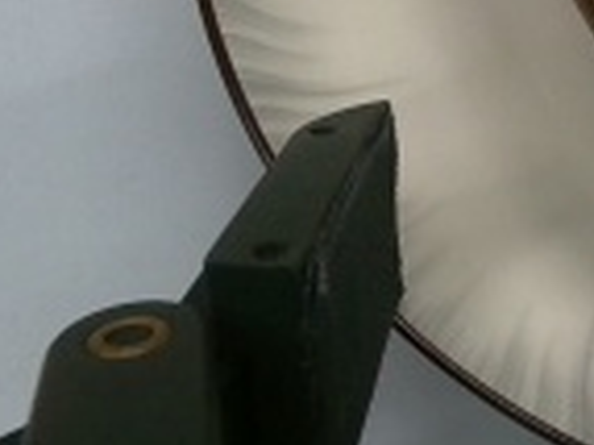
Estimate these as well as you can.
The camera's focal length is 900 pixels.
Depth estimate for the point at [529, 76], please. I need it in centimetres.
roughly 13.9 centimetres

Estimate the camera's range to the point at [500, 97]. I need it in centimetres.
roughly 13.8 centimetres

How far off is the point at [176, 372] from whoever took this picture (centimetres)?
roughly 6.8 centimetres

